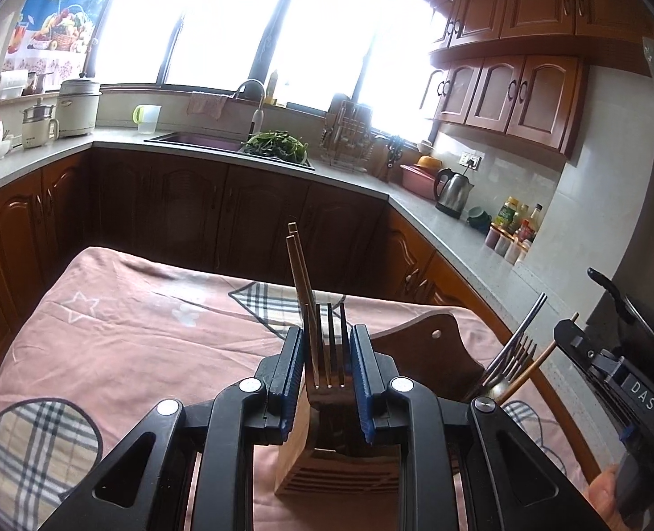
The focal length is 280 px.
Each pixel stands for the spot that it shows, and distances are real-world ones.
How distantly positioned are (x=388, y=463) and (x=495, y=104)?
1335mm

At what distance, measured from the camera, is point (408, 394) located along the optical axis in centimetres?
7.2

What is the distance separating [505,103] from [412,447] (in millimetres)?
1284

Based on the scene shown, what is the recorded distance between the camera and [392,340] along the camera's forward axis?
0.542 ft

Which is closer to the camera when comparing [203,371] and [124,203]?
[203,371]

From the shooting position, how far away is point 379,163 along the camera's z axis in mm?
1511

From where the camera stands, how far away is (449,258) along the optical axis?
757 millimetres

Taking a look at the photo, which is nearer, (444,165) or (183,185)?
(183,185)

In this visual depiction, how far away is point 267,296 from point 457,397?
309 mm

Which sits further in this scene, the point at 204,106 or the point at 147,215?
the point at 204,106

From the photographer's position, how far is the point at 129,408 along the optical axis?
188 mm

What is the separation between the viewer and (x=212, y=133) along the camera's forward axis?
1.38m

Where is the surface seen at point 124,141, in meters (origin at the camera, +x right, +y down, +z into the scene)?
(-0.889, -0.542, 0.873)

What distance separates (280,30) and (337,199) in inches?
50.70

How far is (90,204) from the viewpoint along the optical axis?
0.95m

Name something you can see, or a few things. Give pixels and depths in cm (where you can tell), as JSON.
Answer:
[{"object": "pink tablecloth", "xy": [128, 328], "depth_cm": 26.6}, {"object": "wooden board", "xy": [431, 355], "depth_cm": 17.0}, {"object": "steel fork", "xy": [327, 350]}, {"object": "wooden-handled spoon", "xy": [529, 372], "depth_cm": 15.2}]

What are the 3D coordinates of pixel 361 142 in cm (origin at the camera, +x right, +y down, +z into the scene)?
(19.3, -68.4, 142.2)

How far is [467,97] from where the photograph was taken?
106.2cm
